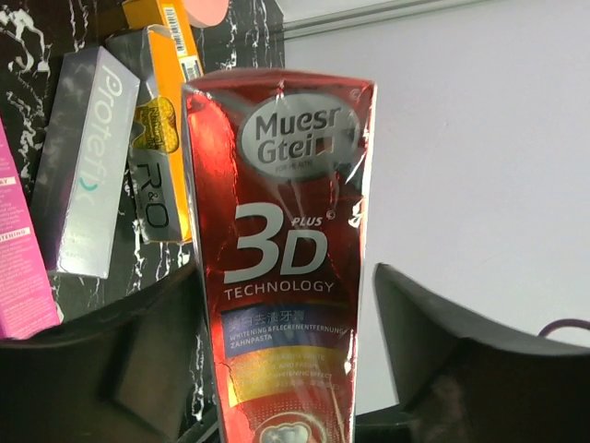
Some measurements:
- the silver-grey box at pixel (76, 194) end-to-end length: 167 mm.
